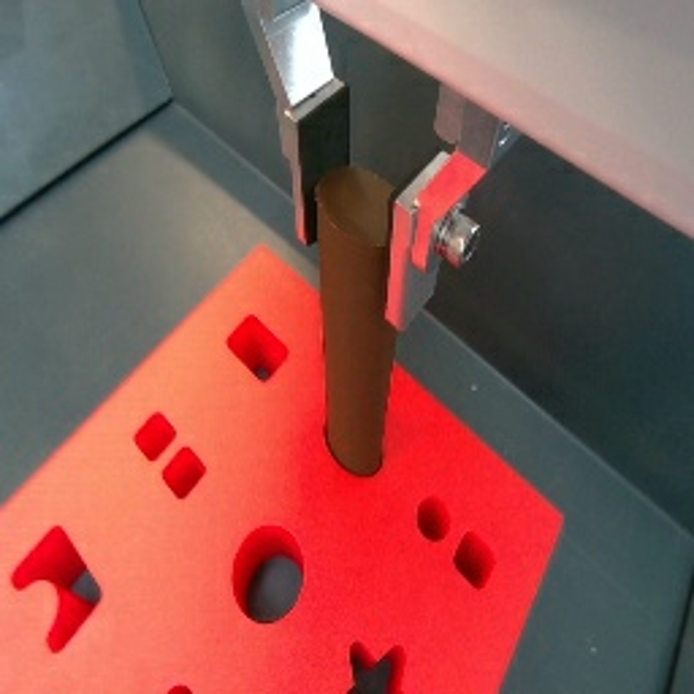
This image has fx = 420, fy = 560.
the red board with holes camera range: 21.6 cm
